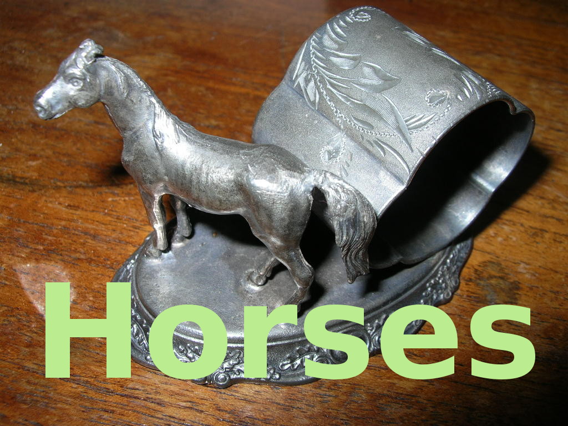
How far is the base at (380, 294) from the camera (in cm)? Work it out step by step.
Edges: (115, 279), (453, 296)
Physical size ≈ 8.3 cm
Apparent size = √((453 − 115)² + (296 − 279)²) = 338 px
Focal length ≈ 590 px
Distance = focal length × physical size / apparent size = 590 × 8.3 / 338 = 14.5 cm
